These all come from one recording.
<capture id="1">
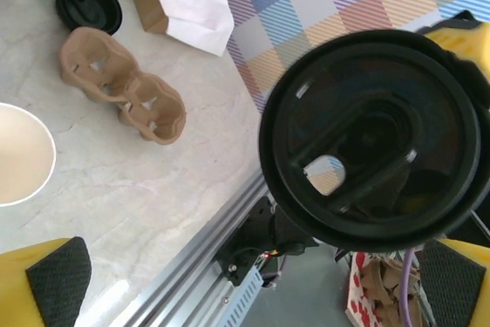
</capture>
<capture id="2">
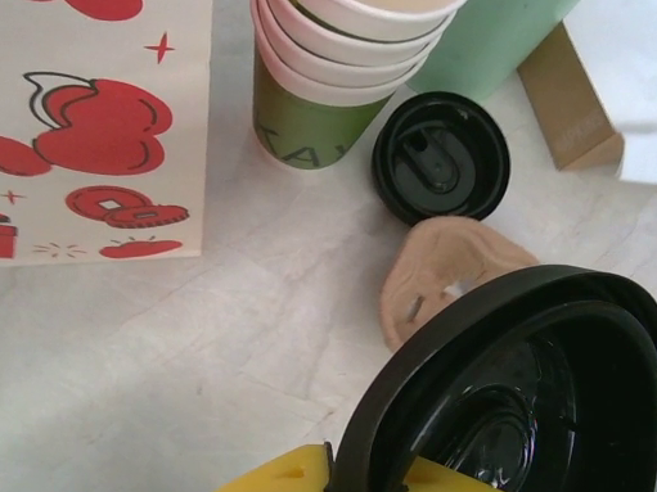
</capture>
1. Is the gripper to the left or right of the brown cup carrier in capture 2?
left
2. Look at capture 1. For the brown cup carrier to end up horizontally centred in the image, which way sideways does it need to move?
right
